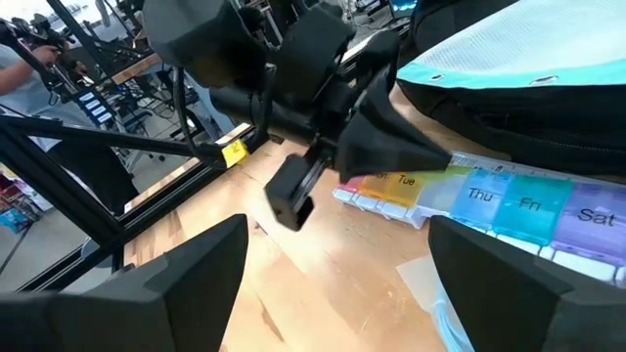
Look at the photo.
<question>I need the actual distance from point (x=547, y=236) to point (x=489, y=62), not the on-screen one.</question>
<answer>Best guess: 0.185 meters.</answer>
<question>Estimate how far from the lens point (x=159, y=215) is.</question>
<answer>Looks like 0.515 meters.</answer>
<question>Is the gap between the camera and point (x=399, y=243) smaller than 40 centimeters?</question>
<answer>yes</answer>
